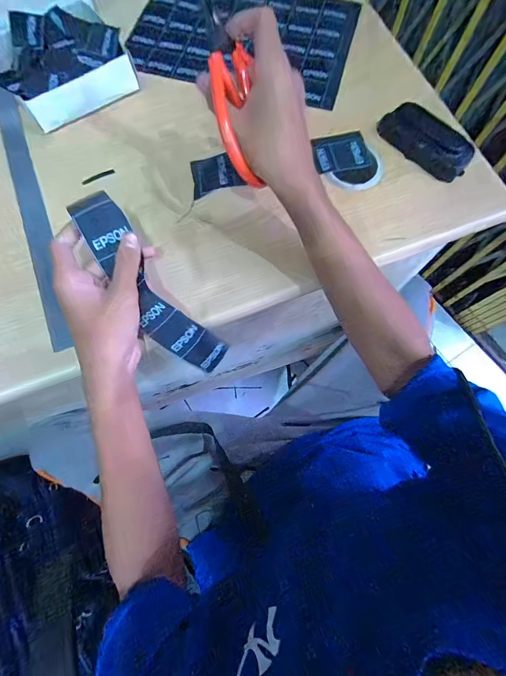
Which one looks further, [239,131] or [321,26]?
[321,26]

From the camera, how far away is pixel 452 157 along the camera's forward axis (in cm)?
35.0

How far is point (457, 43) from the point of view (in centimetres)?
67.9

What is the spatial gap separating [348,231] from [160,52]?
0.38 m

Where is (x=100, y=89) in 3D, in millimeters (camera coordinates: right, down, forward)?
(-182, -296, 378)

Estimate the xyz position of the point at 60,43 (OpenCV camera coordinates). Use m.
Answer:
(-0.234, -0.358, 0.386)

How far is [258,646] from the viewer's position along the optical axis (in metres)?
0.21

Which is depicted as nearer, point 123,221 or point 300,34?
point 123,221

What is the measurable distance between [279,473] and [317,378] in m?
0.19

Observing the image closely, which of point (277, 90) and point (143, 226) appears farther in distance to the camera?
point (143, 226)

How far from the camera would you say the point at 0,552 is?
0.56 meters

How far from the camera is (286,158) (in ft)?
0.86

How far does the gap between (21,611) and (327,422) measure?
0.60m

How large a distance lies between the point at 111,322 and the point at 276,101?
21.6 cm

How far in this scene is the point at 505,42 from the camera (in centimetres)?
62.3

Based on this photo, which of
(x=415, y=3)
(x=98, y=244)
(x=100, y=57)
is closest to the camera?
(x=98, y=244)

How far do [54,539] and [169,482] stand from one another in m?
0.37

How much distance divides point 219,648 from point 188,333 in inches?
9.82

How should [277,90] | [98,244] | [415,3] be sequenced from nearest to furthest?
[277,90], [98,244], [415,3]

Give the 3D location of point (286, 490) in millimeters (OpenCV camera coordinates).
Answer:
(47, 215, 446)

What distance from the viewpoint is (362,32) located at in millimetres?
430

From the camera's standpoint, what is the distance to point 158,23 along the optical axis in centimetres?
43.4

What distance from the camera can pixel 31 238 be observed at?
340mm
